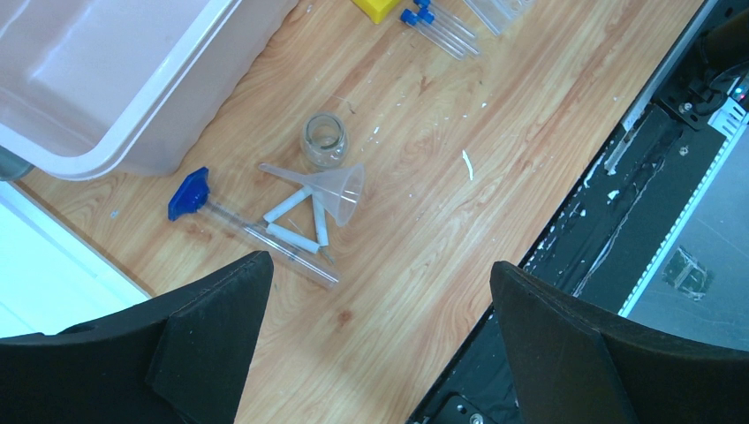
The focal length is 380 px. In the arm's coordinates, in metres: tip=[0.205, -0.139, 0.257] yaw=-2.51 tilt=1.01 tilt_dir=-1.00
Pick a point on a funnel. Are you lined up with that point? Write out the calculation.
Funnel: pixel (336, 185)
Spot straight below the gripper: (357, 264)
Offset right in the picture ≈ -0.023 m
Offset up in the picture ≈ 0.072 m
Picture right, in the arm's axes = (cos(yaw), sin(yaw)) = (cos(-2.51), sin(-2.51)) = (-0.807, -0.590)
Picture up, in the arm's axes = (-sin(yaw), cos(yaw)) = (0.590, -0.807)
Move = offset right · picture right + offset up · picture up = -0.023 · (-0.807, -0.590) + 0.072 · (0.590, -0.807) = (0.061, -0.045) m
Target = tip + move = (0.205, -0.139) + (0.061, -0.045) = (0.266, -0.184) m
Distance to move = √(0.061² + (-0.045)²) = 0.076 m
Lined up (within 0.02 m)? 0.076 ≥ 0.02, so no
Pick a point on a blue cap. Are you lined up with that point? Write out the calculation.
Blue cap: pixel (188, 200)
Spot straight below the gripper: (357, 264)
Offset right in the picture ≈ -0.156 m
Offset up in the picture ≈ 0.053 m
Picture right, in the arm's axes = (cos(yaw), sin(yaw)) = (cos(-2.51), sin(-2.51)) = (-0.807, -0.590)
Picture up, in the arm's axes = (-sin(yaw), cos(yaw)) = (0.590, -0.807)
Move = offset right · picture right + offset up · picture up = -0.156 · (-0.807, -0.590) + 0.053 · (0.590, -0.807) = (0.157, 0.049) m
Target = tip + move = (0.205, -0.139) + (0.157, 0.049) = (0.362, -0.090) m
Distance to move = √(0.157² + 0.049²) = 0.164 m
Lined up (within 0.02 m)? 0.164 ≥ 0.02, so no
